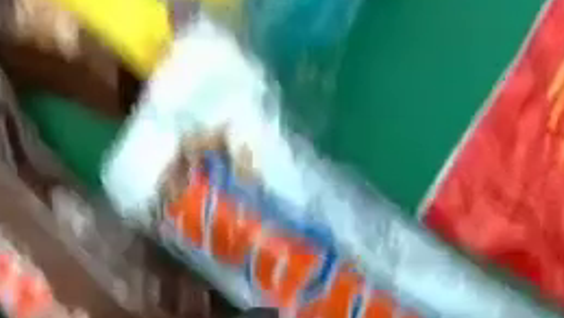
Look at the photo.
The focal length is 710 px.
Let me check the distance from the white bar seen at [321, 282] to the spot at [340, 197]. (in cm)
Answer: 1.7 centimetres
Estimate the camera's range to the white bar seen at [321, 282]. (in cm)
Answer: 13.8 centimetres
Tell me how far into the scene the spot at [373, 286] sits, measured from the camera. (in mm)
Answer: 135 millimetres
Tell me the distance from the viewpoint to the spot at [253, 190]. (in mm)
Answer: 142 millimetres
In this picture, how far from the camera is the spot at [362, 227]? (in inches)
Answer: 5.4 inches
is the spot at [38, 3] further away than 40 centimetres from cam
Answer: no
